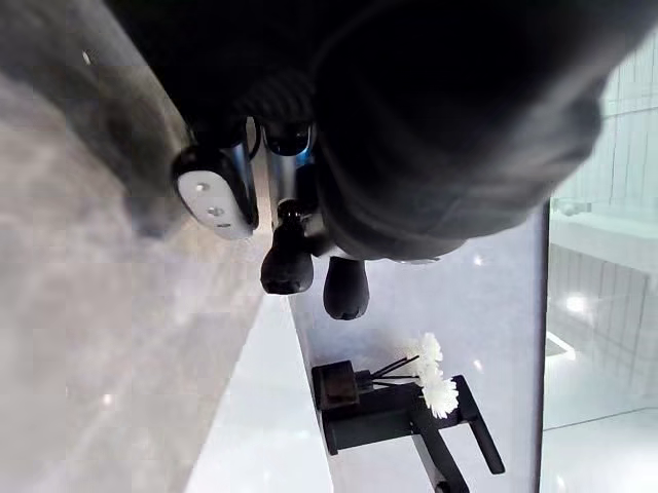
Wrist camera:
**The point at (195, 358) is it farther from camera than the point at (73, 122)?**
yes

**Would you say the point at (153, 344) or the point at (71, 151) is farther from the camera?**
the point at (153, 344)

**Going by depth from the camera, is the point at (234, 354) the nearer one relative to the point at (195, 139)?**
no

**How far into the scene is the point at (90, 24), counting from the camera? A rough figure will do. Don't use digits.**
three inches

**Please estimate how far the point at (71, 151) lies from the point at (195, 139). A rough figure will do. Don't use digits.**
one inch

